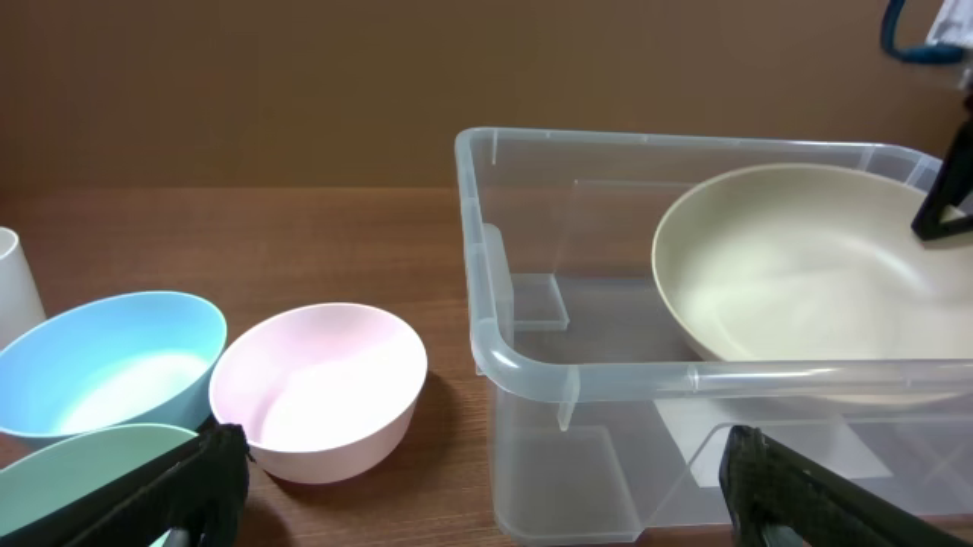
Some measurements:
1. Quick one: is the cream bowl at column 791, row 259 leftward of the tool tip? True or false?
False
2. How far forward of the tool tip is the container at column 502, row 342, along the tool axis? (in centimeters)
Approx. 7.6 cm
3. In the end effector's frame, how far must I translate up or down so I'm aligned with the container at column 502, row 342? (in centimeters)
Down by 2.7 cm
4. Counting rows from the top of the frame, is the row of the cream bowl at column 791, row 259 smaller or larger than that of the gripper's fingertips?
Smaller
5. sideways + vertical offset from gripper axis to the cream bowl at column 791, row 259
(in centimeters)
Right by 23.6 cm; down by 8.4 cm
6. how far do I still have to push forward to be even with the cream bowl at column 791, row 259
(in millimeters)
Approx. 277 mm
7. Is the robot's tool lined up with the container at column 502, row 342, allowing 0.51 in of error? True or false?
False
